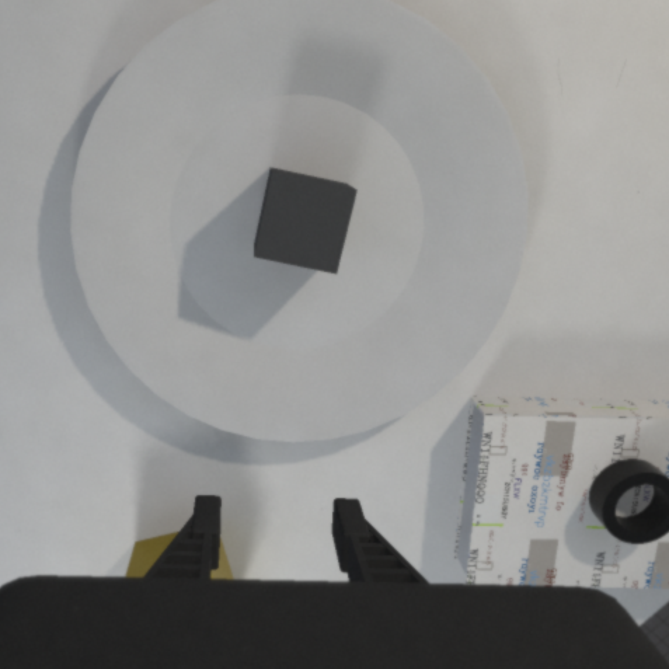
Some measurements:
The up/down offset of the cube located at <303, 220> from the tool axis, in the tool frame, is 39 millimeters up.
The up/down offset of the roll of tape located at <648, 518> from the tool axis, in the tool frame, is 145 millimeters down.
The up/down offset of the plate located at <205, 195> from the tool axis, in the tool frame, is 49 millimeters up.
The up/down offset of point <187, 255> from the tool axis, in the tool frame, is 12 millimeters up.
The gap from the gripper tips to the book is around 351 millimeters.
